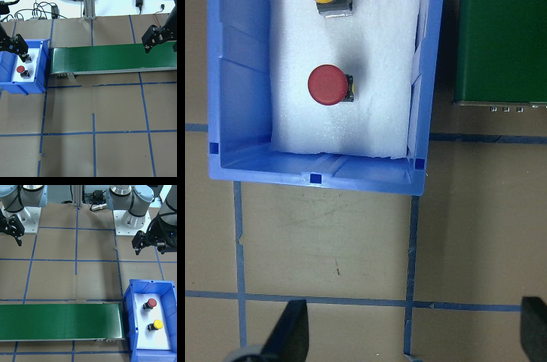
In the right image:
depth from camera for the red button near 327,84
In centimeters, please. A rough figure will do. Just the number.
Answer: 33
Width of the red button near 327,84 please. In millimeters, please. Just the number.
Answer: 37
